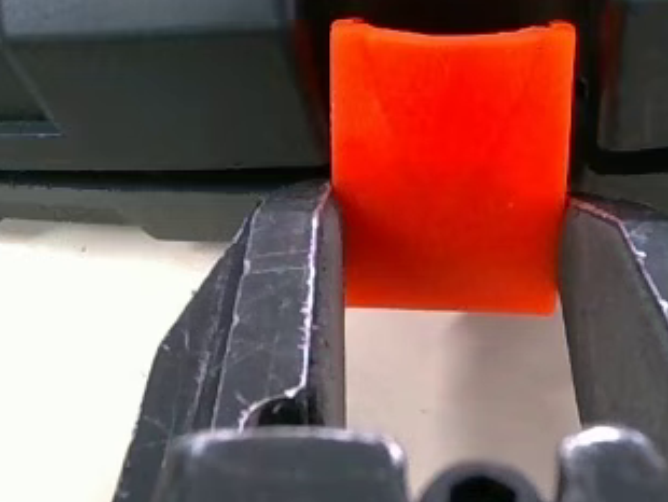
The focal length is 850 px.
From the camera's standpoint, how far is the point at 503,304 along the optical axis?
0.108 metres

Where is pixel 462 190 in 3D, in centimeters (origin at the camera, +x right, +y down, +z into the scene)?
(1.5, -0.7, 10.1)

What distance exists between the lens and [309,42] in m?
0.100

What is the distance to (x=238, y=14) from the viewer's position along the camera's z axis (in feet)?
0.321

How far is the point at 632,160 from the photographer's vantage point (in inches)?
4.45

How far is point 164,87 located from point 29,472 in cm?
6.9

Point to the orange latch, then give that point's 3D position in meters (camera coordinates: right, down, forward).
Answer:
[453,166], at (0.014, -0.010, 0.099)

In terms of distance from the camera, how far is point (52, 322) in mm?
151

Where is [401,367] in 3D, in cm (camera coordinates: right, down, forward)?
(1.0, 1.7, 13.0)

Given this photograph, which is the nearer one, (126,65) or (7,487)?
(126,65)

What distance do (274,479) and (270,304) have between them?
0.018 meters

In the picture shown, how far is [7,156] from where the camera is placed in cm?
13.3

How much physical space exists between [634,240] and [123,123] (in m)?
0.071

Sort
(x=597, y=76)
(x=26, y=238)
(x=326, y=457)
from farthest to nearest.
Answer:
1. (x=26, y=238)
2. (x=597, y=76)
3. (x=326, y=457)

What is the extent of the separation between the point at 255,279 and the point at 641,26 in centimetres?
5.1

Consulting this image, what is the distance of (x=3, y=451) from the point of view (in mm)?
143

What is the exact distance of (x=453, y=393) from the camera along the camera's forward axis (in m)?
0.126

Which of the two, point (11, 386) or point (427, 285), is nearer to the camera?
point (427, 285)
